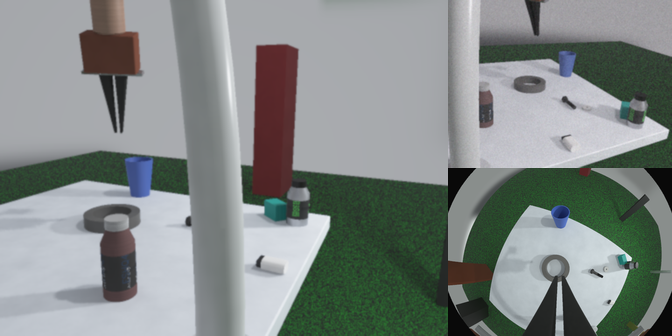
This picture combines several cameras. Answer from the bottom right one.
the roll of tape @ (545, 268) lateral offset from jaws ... Left by 0.06 m
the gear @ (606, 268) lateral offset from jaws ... Right by 0.22 m
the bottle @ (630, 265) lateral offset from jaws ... Right by 0.34 m
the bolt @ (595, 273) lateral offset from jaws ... Right by 0.15 m
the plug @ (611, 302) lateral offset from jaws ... Right by 0.27 m
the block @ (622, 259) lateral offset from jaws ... Right by 0.31 m
